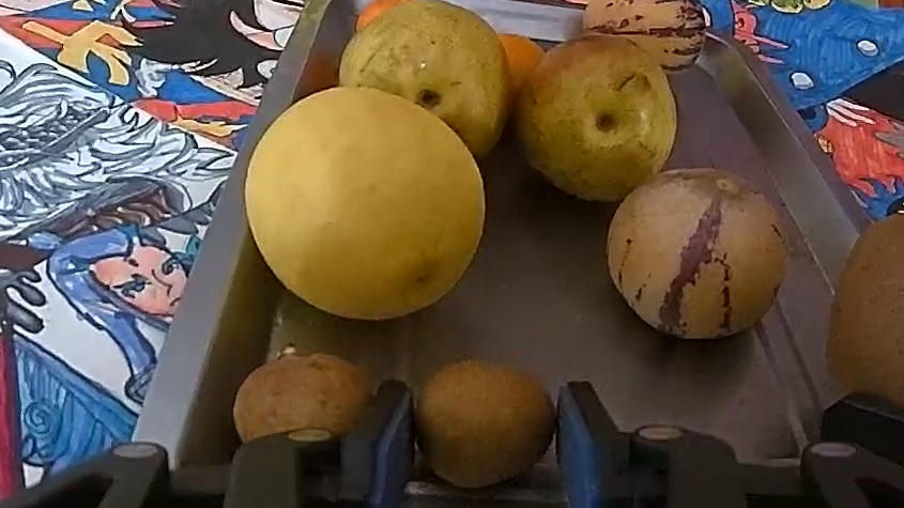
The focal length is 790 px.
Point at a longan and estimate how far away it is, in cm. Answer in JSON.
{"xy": [483, 421], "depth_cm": 14.1}
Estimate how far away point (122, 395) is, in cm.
15.6
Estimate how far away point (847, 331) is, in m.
0.168
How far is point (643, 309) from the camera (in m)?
0.204
